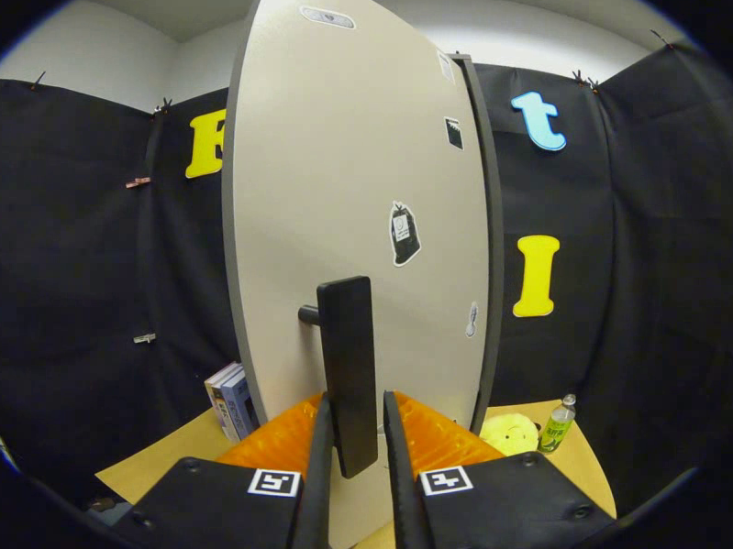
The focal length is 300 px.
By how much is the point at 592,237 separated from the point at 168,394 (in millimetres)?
1769

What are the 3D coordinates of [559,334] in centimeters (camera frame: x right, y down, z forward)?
(70.5, 25.4, 92.1)

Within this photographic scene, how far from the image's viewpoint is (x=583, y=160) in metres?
0.819

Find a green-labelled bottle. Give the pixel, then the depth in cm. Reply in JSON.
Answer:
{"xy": [557, 424], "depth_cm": 44.9}

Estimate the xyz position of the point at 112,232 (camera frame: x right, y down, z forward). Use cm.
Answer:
(-91.3, -16.7, 78.5)

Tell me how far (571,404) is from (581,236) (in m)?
0.705

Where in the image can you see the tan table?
[152, 471]

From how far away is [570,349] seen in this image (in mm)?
917

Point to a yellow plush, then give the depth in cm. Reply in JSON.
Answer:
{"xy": [510, 433], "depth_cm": 50.5}

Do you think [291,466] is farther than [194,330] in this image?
No

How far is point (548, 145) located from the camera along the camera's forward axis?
2.762 feet

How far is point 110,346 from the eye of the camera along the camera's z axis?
741 millimetres

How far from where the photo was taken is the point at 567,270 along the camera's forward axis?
2.916 feet

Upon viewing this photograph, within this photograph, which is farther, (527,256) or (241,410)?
(527,256)

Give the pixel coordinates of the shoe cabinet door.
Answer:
(354, 201)

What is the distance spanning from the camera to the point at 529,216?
88.4cm

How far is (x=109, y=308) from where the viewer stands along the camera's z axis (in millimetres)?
762

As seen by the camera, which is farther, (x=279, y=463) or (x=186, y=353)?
(x=186, y=353)

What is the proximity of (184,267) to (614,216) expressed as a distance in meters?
1.596

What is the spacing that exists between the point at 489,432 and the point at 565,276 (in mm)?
680

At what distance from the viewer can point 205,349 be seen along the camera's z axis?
97.2 cm
